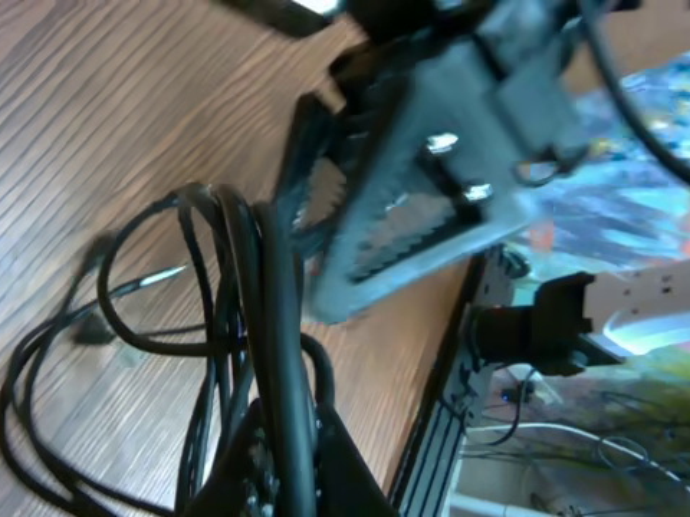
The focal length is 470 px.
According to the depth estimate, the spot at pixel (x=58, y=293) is 0.289 meters from the camera.
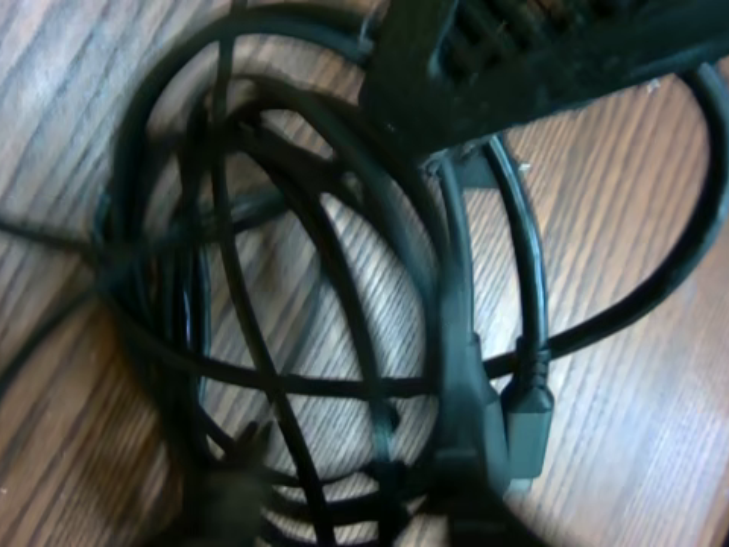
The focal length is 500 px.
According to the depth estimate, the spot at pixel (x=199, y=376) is 0.139 meters from the camera.
